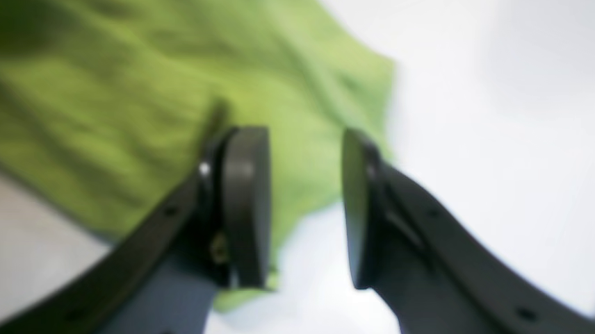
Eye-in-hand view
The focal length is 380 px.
Prompt: Find the depth of the surface at (x=429, y=135). [centimetres]
Response: 22 cm.

Prompt: Work out how far the surface at (x=463, y=32) is from the surface at (x=591, y=190). [centimetres]
Response: 13 cm.

Prompt: At what distance from the camera does the surface at (x=550, y=230) appear in centimetres?
Response: 23 cm.

Prompt: Depth of the surface at (x=463, y=32) from the viewer in centimetres?
Response: 22 cm.

Prompt: What depth does the camera see the surface at (x=571, y=258) at in centimetres?
Response: 24 cm.

Prompt: How far is the surface at (x=527, y=199) away from the surface at (x=550, y=230) in centimetres?
Response: 3 cm.

Prompt: Work out how far the surface at (x=591, y=190) is from the camera's viewpoint. [centimetres]
Response: 24 cm.

